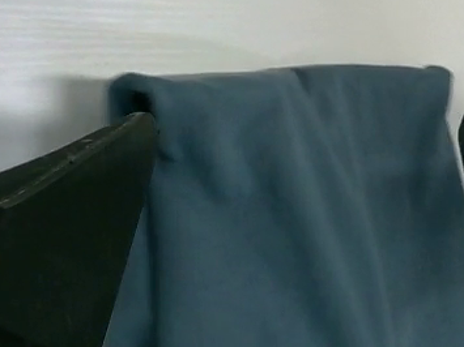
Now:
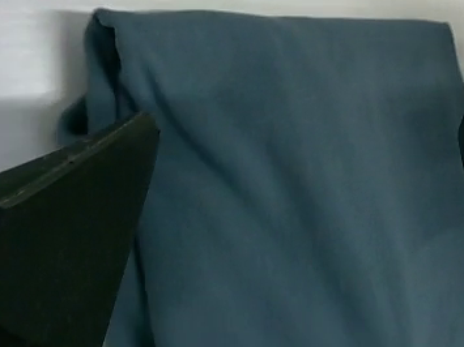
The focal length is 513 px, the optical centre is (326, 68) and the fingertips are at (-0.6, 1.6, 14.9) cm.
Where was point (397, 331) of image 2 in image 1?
out of view
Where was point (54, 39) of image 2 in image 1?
[56, 81]
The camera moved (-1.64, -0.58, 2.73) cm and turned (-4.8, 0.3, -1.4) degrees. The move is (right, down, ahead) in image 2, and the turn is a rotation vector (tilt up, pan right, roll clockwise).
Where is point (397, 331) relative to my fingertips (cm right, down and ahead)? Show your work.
Same point in image 1: out of view, so can't triangulate
Depth by eye ≈ 25.0 cm
Right of the camera ≈ 3.5 cm
Down from the camera ≈ 13.0 cm
Offset = (right, down, depth) - fingertips = (3.5, 13.0, 25.0) - (-0.6, 1.6, 14.9) = (4.1, 11.4, 10.1) cm
Is that point where the fingertips would close? no
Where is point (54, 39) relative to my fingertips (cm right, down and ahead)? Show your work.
Same point in image 1: (56, 81)
Lens distortion: small
Corrected for the turn = (56, 81) rotated by (4.8, -0.3, 1.4) degrees = (52, 31)
Shift in y = 31 - 39 = -8 px, too small to triangulate
Depth by eye ≈ 19.2 cm
Right of the camera = (x - centre x) · depth / focal length = (54 - 326) · 19.2 / 513 = -10.2 cm
Down from the camera = (y - centre y) · depth / focal length = (39 - 68) · 19.2 / 513 = -1.1 cm
Offset = (right, down, depth) - fingertips = (-10.2, -1.1, 19.2) - (-0.6, 1.6, 14.9) = (-9.6, -2.7, 4.3) cm
Is that point where the fingertips would close? no
